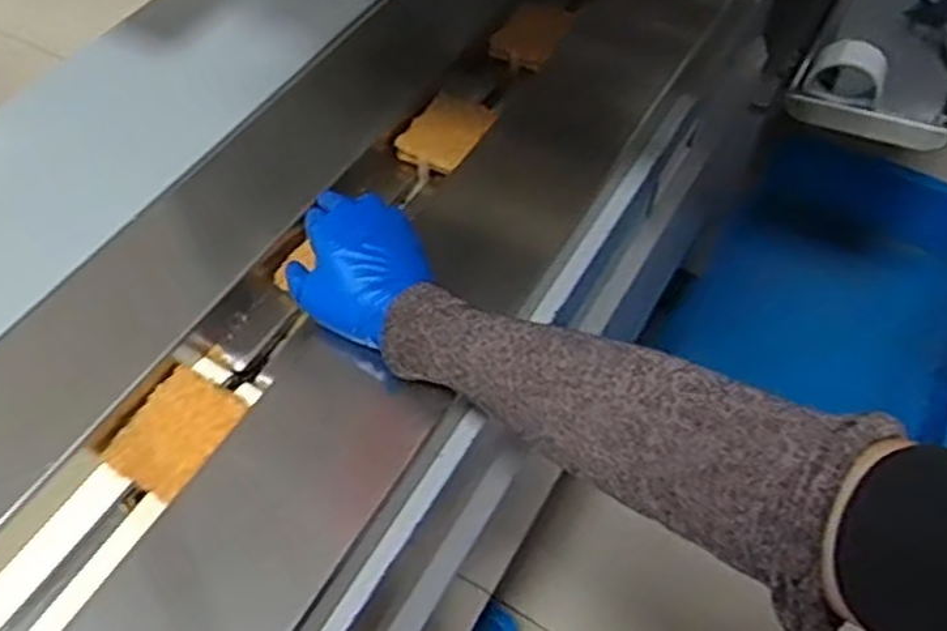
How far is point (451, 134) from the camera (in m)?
0.785
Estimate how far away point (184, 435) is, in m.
0.593
